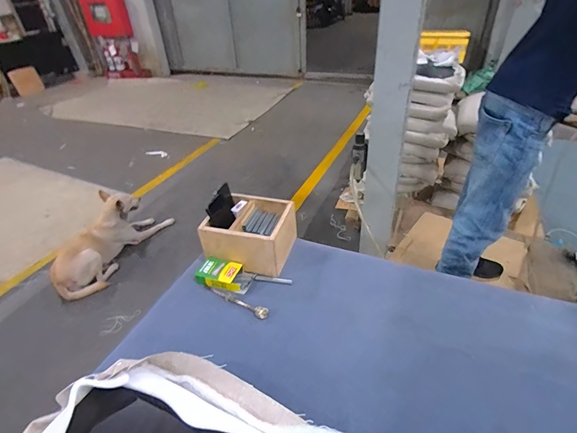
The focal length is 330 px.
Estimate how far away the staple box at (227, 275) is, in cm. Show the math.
Opposite edges: (197, 269), (251, 281)
Physical size ~ 15.1 cm
Apparent size = sqrt((251 - 197)**2 + (281 - 269)**2) = 55 px
Distance from the camera = focal length * physical size / apparent size = 330 * 15.1 / 55 = 90.6 cm
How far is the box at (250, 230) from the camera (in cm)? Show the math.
Opposite edges: (197, 233), (296, 233)
Physical size ~ 29.2 cm
Apparent size = 296 - 197 = 99 px
Distance from the camera = focal length * physical size / apparent size = 330 * 29.2 / 99 = 97.3 cm
